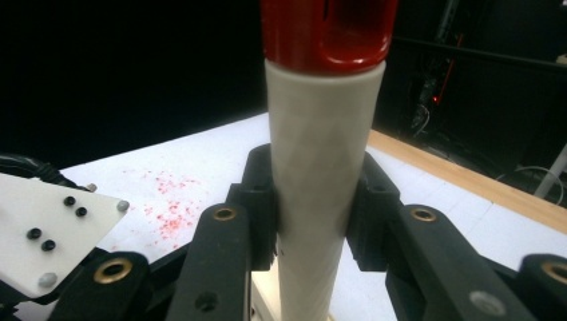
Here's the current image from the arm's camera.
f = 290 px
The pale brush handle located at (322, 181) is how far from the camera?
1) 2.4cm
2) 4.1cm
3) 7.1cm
3
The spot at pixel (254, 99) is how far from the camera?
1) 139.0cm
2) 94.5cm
1
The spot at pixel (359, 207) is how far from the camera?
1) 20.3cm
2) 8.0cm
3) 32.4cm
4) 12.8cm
2
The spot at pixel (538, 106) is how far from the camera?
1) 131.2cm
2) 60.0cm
1
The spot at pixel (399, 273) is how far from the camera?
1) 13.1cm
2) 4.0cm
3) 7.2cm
3
